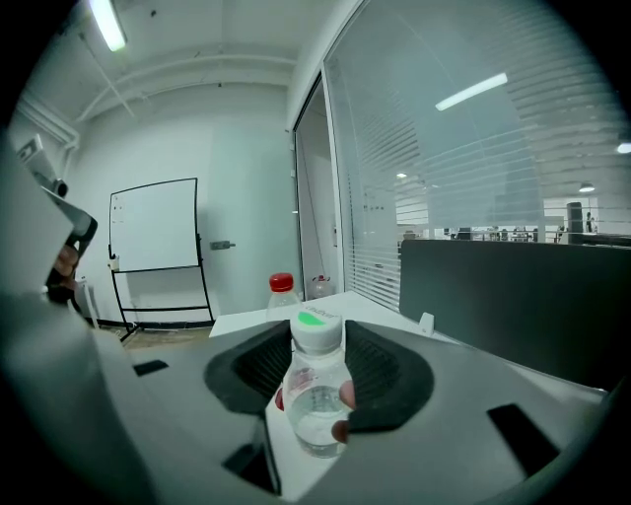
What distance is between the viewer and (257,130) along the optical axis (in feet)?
4.507

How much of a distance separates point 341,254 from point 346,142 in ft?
1.949

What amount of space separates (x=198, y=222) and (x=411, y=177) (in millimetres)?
1722

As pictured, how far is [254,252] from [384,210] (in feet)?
4.061

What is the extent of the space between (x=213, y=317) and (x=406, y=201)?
1.909 metres

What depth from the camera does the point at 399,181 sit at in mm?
452

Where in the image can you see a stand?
[156, 243]

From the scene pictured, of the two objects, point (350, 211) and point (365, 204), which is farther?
point (350, 211)

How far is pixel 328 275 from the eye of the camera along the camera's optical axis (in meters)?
2.023

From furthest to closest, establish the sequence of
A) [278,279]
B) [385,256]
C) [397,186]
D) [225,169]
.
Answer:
[225,169] > [385,256] > [397,186] > [278,279]

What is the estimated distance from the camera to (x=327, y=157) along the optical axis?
6.662 ft

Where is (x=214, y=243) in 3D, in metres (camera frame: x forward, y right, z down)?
(1.201, -0.934, -0.043)

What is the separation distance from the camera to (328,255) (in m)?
2.029

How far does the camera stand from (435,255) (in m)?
0.312

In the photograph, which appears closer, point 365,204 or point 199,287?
point 365,204

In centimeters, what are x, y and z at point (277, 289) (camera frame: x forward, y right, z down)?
(18.7, -5.1, 5.5)

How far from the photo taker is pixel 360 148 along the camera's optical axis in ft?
1.939

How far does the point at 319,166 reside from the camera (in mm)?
1982
